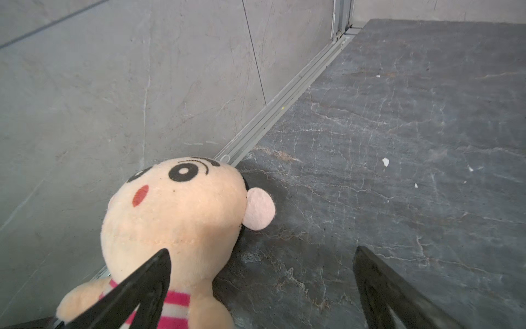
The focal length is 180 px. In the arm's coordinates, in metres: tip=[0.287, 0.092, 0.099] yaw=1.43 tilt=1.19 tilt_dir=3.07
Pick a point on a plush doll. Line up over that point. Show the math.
Plush doll: pixel (181, 207)
Spot straight below the gripper: (280, 287)
Gap right in the image: about -0.055 m
Gap up in the image: about 0.035 m
Image right, in the arm's axes = (cos(yaw), sin(yaw)) = (cos(1.43), sin(1.43)) = (0.140, 0.990)
Image up, in the arm's axes = (-sin(yaw), cos(yaw)) = (-0.990, 0.140)
Move = gap right * image right + gap up * image up = -0.055 * (0.140, 0.990) + 0.035 * (-0.990, 0.140) = (-0.042, -0.050) m
Goal = tip + move = (0.287, 0.092) + (-0.042, -0.050) = (0.245, 0.042) m
Length of the move = sqrt((-0.042)^2 + (-0.050)^2) = 0.065 m
Lined up before the move (within 0.02 m)? 0.065 >= 0.02, so no
